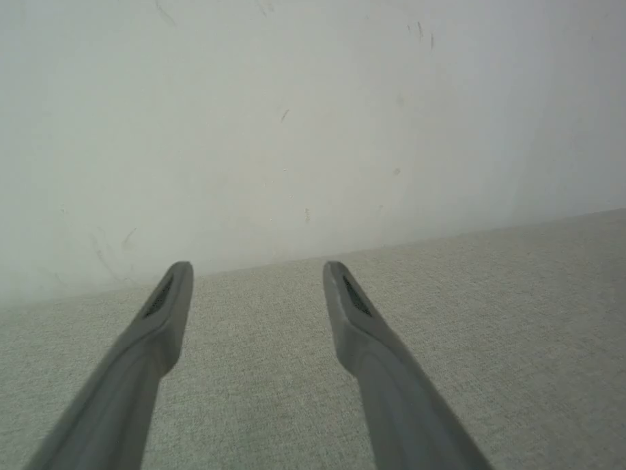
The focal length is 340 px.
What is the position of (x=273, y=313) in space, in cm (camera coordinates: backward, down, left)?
(-24.5, 5.7, 2.9)

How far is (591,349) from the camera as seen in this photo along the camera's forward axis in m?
0.201

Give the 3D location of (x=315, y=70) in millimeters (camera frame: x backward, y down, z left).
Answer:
(-349, -173, -3)

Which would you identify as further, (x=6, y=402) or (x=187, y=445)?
(x=6, y=402)

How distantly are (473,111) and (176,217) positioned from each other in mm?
389

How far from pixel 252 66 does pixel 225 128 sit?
67mm

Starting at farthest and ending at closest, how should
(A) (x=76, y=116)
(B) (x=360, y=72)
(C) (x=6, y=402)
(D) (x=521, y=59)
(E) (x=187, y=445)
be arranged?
1. (D) (x=521, y=59)
2. (B) (x=360, y=72)
3. (A) (x=76, y=116)
4. (C) (x=6, y=402)
5. (E) (x=187, y=445)

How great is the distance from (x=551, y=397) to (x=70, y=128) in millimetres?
401

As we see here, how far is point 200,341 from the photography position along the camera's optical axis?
0.223 m

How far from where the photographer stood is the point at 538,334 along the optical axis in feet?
0.701

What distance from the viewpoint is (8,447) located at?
0.511 ft

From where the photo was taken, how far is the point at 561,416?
16.5 cm

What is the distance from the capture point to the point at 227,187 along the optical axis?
37.3 cm

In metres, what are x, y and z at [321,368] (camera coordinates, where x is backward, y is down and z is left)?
(-0.195, 0.076, -0.004)

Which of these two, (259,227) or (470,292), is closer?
(470,292)

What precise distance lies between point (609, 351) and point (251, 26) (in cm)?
36.2

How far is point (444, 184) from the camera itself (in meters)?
0.477

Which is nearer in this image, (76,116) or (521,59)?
(76,116)

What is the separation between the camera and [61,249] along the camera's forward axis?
330mm

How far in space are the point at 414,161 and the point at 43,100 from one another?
0.413 meters

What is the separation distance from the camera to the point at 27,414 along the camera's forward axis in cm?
17.5

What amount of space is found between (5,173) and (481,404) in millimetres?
411

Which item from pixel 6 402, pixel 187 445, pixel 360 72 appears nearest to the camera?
pixel 187 445
